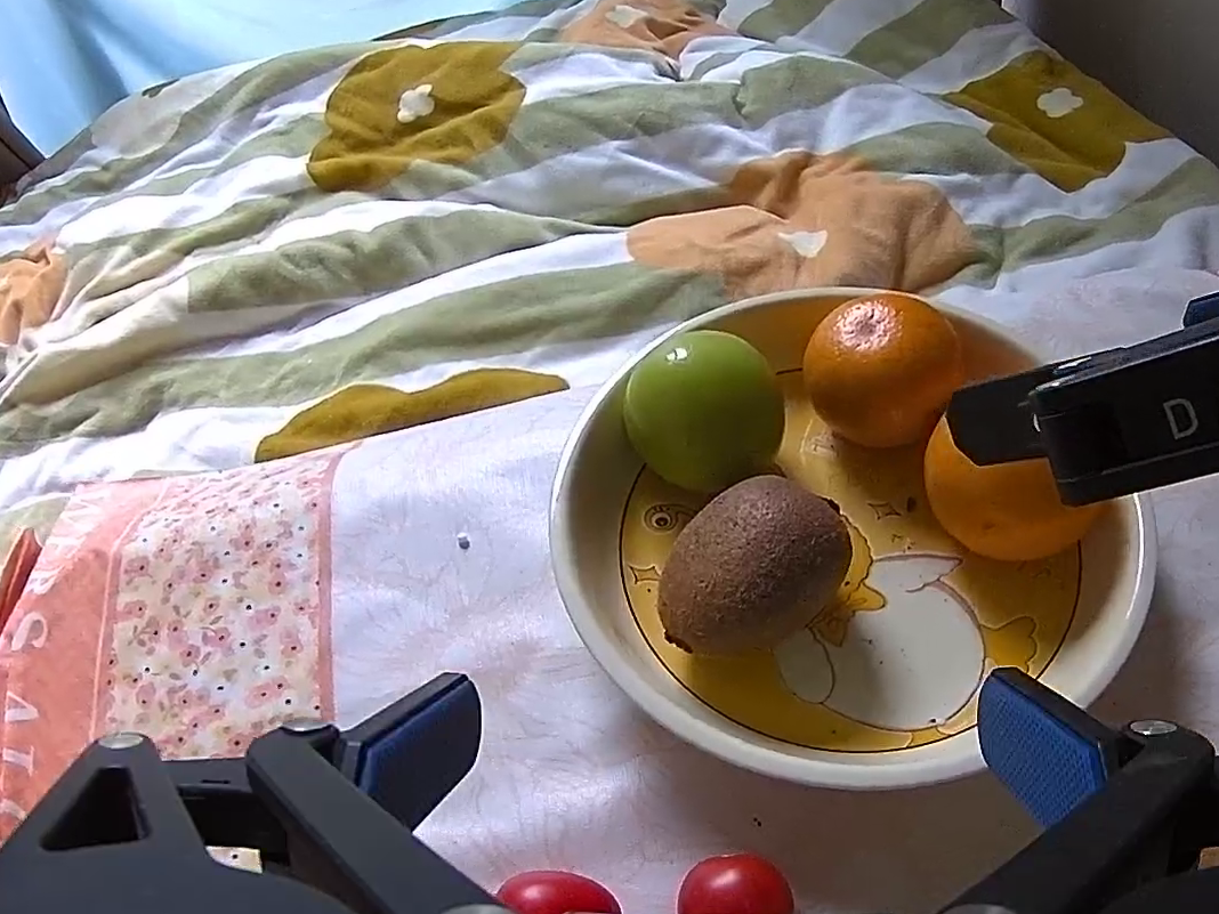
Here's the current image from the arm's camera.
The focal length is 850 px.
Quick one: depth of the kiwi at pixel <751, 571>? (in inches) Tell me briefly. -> The distance between the lens and the kiwi at pixel <751, 571> is 9 in.
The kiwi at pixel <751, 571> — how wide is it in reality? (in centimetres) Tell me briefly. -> The kiwi at pixel <751, 571> has a width of 6 cm.
